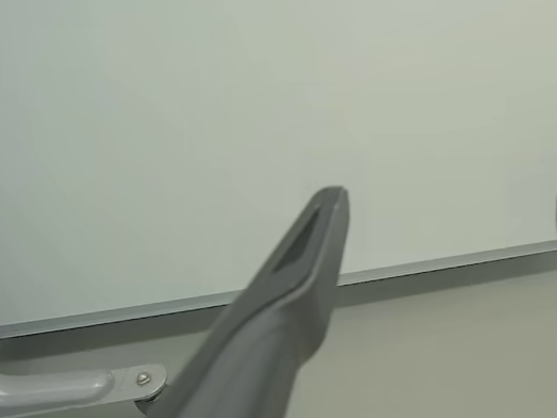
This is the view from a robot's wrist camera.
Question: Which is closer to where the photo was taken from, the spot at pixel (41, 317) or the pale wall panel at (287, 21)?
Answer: the pale wall panel at (287, 21)

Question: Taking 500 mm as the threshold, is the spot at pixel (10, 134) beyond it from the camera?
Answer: yes

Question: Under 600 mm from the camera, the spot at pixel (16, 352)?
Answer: no

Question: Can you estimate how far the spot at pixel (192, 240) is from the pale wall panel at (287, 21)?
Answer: 297 mm

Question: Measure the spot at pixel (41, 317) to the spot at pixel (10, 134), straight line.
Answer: 250 mm

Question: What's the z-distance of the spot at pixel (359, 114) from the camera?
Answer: 622 mm

